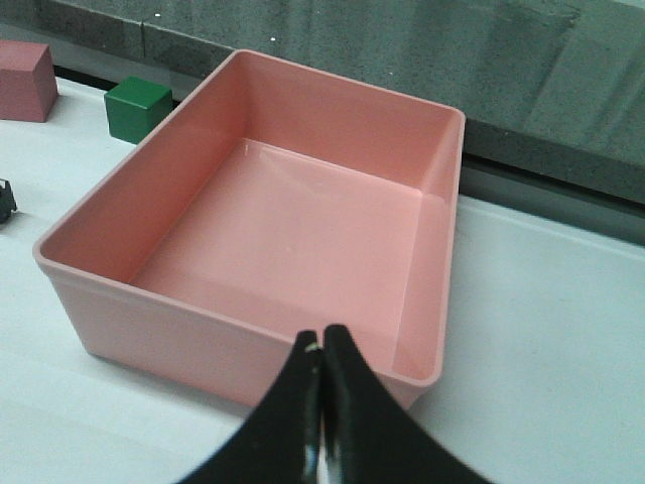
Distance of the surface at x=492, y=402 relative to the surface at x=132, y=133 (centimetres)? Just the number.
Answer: 42.2
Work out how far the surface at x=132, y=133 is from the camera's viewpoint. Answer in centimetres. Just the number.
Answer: 51.8
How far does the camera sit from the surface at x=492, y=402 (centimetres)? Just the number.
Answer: 37.7
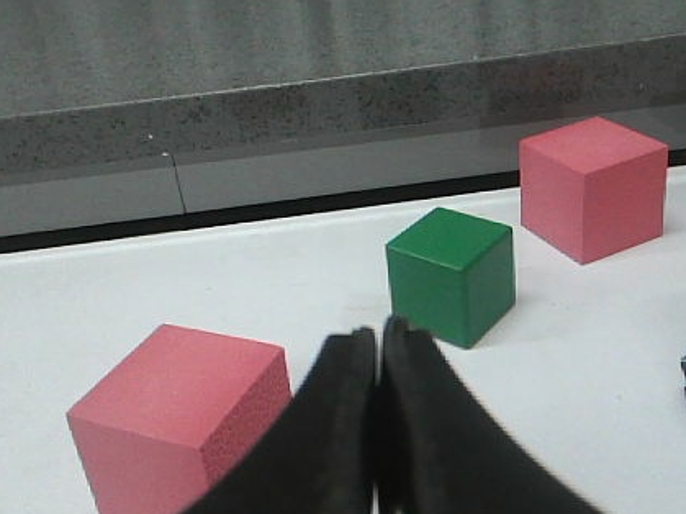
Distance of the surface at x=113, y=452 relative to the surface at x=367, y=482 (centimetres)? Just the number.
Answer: 23.9
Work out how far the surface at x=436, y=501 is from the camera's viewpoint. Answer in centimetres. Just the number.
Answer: 7.5
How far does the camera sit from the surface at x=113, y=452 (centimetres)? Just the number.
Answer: 31.4
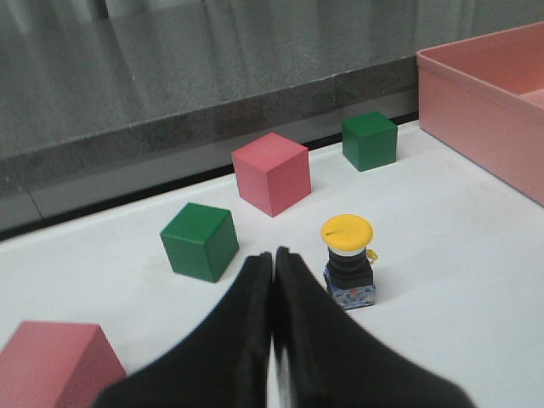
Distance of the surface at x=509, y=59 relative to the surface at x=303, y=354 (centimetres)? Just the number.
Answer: 61.4
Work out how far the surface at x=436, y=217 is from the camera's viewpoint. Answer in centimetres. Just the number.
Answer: 41.4
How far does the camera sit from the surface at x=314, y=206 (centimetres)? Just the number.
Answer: 45.5
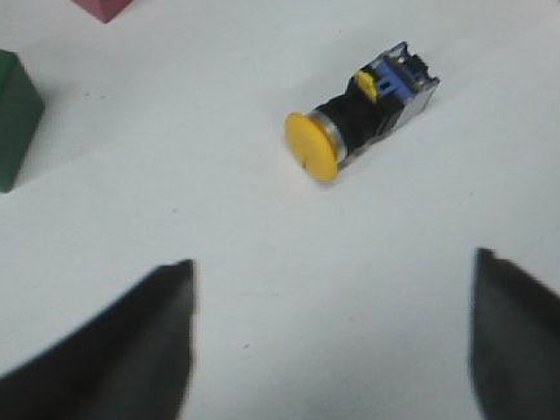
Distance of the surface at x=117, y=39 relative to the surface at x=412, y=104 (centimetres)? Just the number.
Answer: 16.0
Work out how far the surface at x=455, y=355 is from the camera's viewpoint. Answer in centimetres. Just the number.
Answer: 30.0
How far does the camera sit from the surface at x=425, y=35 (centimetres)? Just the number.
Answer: 35.5
